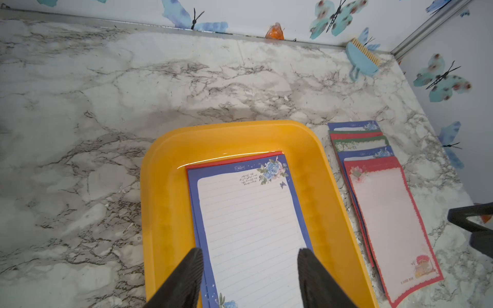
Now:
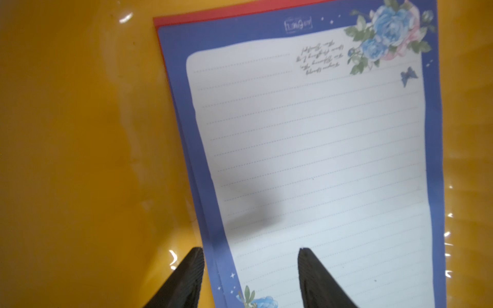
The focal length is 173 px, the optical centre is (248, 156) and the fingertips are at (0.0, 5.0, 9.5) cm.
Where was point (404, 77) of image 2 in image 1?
[281, 185]
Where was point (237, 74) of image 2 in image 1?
[217, 186]
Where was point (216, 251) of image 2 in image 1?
[205, 271]
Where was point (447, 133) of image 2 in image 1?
[302, 206]
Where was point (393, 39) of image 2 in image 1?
[274, 172]
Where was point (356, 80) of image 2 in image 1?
[263, 186]
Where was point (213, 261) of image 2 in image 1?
[204, 277]
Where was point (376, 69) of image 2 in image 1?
[270, 182]
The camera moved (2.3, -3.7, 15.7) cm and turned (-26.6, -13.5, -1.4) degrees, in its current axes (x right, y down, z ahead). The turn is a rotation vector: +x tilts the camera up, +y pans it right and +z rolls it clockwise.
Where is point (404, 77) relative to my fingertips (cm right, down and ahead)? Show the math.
In image 1: (281, 185)
Lens distortion: small
With the camera's turn undone = (281, 185) rotated by (26.6, 13.5, 1.4) degrees = (329, 103)
Parallax in x = 329 - 404 = -75 px
Pixels from centre = 329 - 248 = 81 px
Depth = (focal length * move right - pixels from centre * move ahead) / parallax = (173 * 2.3 - 81 * 15.7) / (-75) = (397.9 - 1271.7) / (-75) = -873.8 / (-75) = 11.7 cm
Right of the camera: about 10.6 cm
Down from the camera: about -5.0 cm
From the fingertips = (right, down, depth) - fingertips = (10.6, -5.0, 11.7) - (0.0, 5.0, 9.5) = (10.6, -10.0, 2.2) cm
Between the fingers? no
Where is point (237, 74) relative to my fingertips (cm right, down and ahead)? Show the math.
In image 1: (217, 186)
Lens distortion: small, but non-square pixels can throw off triangulation
Depth by eye: about 10.1 cm
Right of the camera: about -0.6 cm
Down from the camera: about -4.5 cm
From the fingertips = (right, down, depth) - fingertips = (-0.6, -4.5, 10.1) - (0.0, 5.0, 9.5) = (-0.6, -9.5, 0.6) cm
Between the fingers? no
